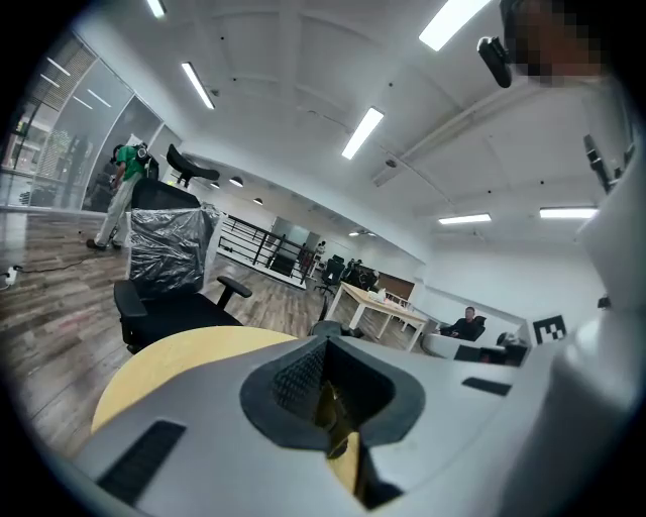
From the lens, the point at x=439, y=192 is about 241 cm away.
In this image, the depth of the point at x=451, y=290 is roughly 339 cm.
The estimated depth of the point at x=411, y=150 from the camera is 228 cm.
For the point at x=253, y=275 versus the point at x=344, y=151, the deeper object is the point at x=253, y=275.
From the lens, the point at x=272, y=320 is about 180 cm away.
